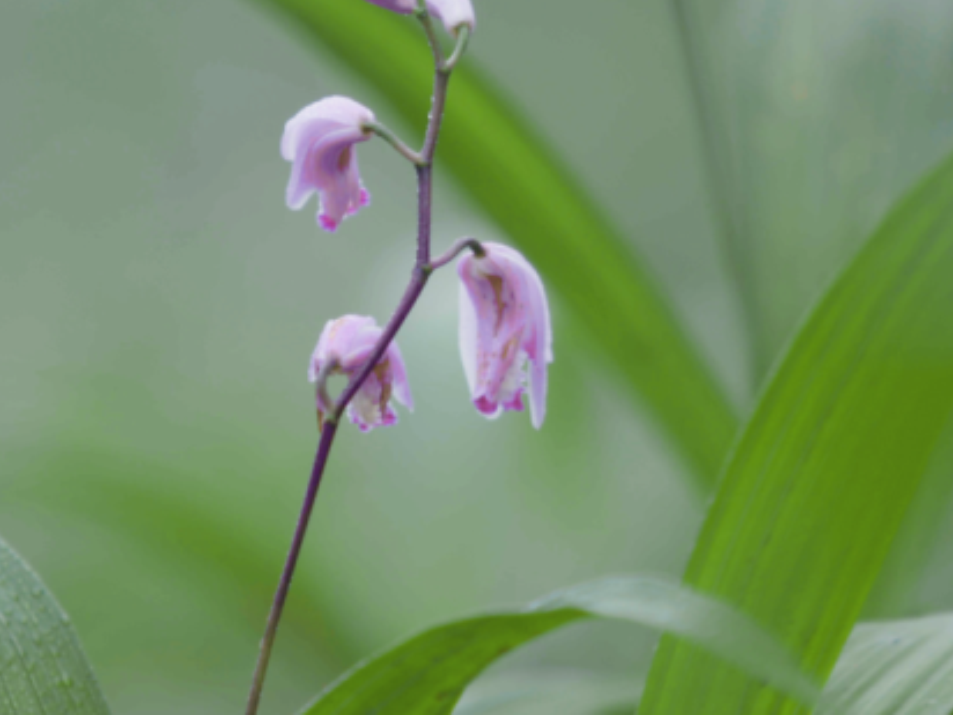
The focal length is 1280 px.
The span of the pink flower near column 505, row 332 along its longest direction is 3.0 cm.
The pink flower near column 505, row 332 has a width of 1.4 cm.
